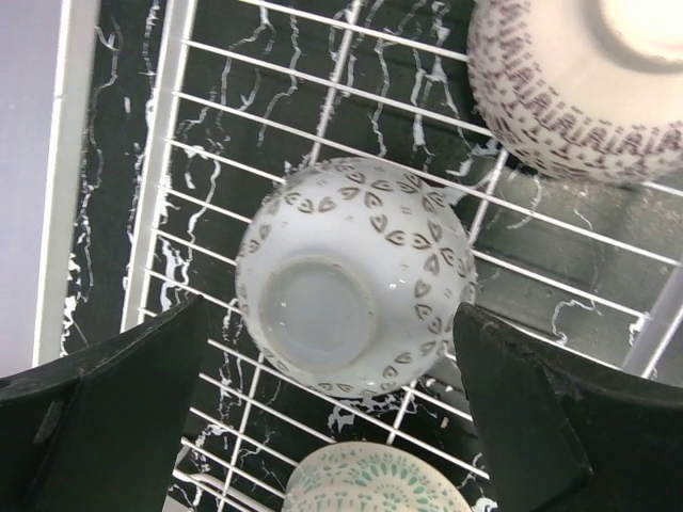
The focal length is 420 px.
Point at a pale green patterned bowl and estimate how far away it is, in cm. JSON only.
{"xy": [374, 480], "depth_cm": 20.6}
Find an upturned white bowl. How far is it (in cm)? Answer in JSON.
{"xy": [352, 278], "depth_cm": 15.4}
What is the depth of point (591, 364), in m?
0.091
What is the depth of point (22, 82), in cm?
29.6
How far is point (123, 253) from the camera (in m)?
0.313
